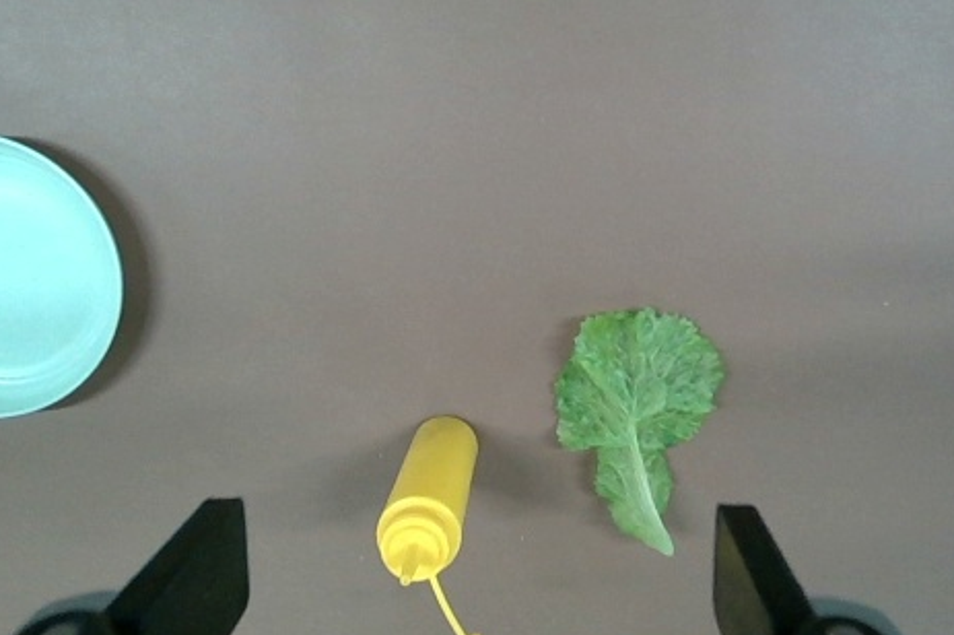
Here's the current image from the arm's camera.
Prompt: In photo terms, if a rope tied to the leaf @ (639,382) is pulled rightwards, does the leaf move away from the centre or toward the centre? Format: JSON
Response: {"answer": "away from the centre"}

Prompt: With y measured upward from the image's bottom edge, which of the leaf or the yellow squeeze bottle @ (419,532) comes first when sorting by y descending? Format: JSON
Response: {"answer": "the leaf"}

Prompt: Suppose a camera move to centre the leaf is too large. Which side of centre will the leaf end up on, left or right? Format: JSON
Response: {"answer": "left"}

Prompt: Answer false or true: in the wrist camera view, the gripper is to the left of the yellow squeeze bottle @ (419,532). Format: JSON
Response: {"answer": "false"}

